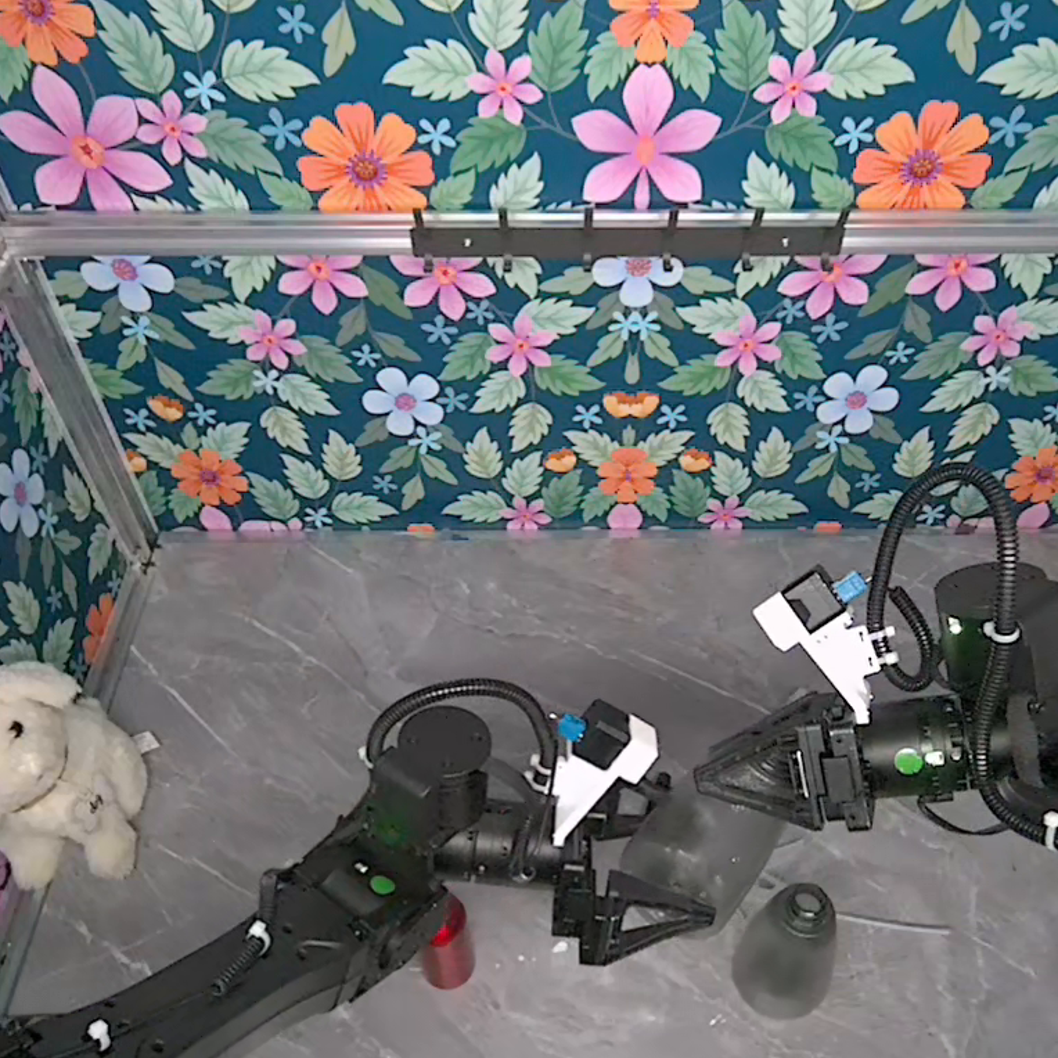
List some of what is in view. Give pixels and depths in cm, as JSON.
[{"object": "white plush teddy bear", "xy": [18, 762], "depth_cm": 83.6}, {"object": "black hook rail", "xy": [506, 241], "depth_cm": 94.3}]
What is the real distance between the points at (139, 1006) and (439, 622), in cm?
69.1
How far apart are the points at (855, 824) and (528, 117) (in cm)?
66.6
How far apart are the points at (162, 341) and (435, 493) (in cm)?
33.6
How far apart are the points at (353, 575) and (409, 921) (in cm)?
64.2
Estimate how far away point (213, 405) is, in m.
1.122
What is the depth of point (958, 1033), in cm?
86.4
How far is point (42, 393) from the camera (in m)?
1.066
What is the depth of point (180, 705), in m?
1.082
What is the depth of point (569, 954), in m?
0.908
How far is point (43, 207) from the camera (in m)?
0.944
